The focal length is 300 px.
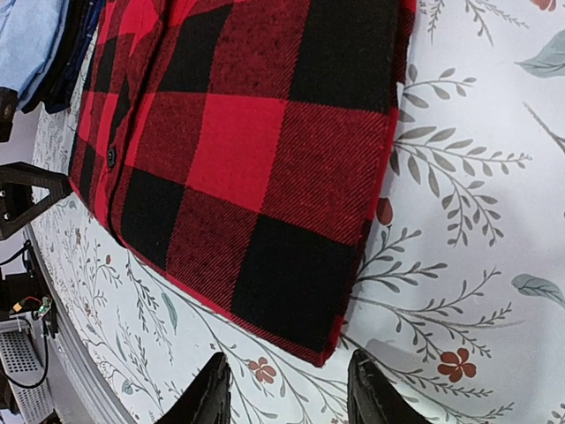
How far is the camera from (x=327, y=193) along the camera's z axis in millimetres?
94

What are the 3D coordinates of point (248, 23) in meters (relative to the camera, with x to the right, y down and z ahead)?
(-0.013, -0.070, 0.097)

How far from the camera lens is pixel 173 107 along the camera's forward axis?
0.411 ft

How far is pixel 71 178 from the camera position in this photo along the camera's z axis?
0.216 m

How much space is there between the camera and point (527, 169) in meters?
0.073

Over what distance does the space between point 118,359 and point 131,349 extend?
0.037 metres

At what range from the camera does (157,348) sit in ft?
0.593

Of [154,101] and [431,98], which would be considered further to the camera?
[154,101]

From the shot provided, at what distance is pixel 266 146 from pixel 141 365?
0.663ft

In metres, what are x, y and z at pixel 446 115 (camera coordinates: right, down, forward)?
(0.054, -0.032, 0.088)

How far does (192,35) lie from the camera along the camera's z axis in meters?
0.118

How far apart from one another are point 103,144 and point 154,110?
55 millimetres

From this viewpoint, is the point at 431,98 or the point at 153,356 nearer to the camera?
the point at 431,98

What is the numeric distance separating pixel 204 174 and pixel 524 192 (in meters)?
0.117

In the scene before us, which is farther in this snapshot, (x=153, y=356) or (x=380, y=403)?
(x=153, y=356)

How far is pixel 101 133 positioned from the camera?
6.42 inches

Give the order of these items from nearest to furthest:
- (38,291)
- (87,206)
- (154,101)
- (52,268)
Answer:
(154,101), (87,206), (52,268), (38,291)

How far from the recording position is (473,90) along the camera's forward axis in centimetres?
8.2

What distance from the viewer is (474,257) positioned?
3.29 inches

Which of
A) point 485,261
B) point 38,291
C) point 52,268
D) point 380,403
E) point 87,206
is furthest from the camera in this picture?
point 38,291

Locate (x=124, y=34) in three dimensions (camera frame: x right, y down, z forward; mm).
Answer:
(-100, -111, 149)

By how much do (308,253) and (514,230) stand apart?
0.069m

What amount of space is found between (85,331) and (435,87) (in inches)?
14.81
